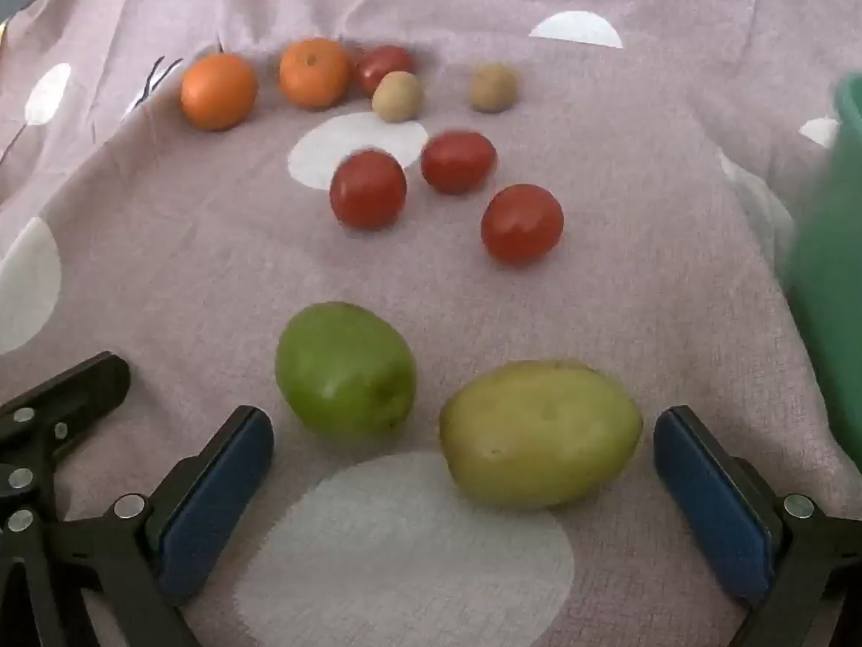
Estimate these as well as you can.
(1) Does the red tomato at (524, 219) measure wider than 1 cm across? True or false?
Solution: True.
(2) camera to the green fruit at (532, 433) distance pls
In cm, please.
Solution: Around 9 cm.
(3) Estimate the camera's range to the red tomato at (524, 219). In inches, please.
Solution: The camera is 6 in from the red tomato at (524, 219).
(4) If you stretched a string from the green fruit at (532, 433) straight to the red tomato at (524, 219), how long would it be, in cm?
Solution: Somewhere around 8 cm.
